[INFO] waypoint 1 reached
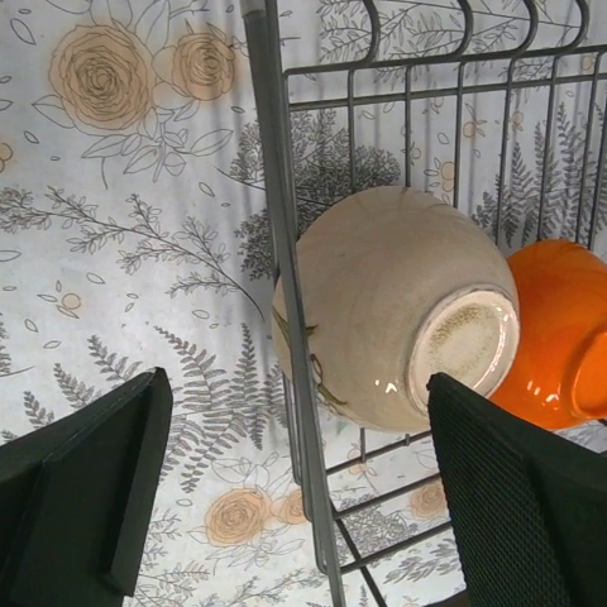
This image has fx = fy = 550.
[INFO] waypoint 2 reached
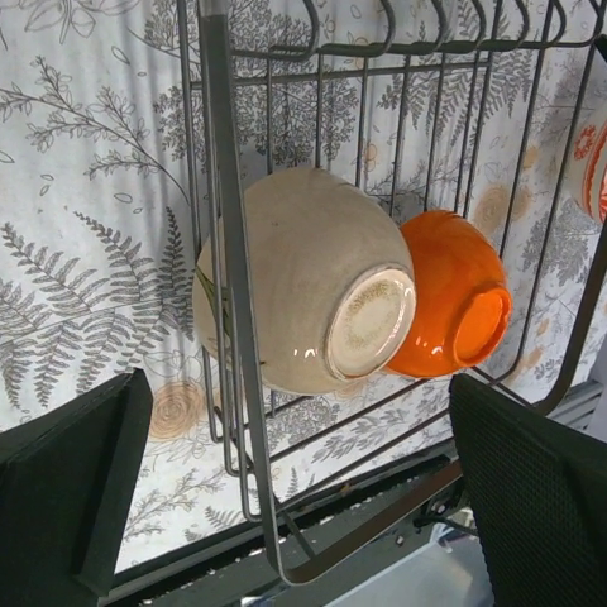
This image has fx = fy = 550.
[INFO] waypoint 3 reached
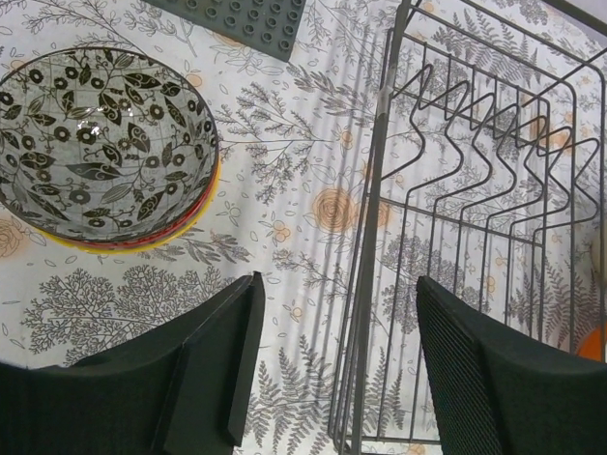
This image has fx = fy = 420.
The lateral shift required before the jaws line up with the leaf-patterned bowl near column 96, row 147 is 6.2 inches left.
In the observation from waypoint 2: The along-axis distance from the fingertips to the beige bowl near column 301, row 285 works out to 2.8 inches.
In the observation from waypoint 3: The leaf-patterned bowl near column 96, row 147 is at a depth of 10.5 inches.
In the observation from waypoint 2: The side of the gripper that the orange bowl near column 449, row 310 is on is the right.
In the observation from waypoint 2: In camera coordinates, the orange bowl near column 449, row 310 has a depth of 12.4 inches.
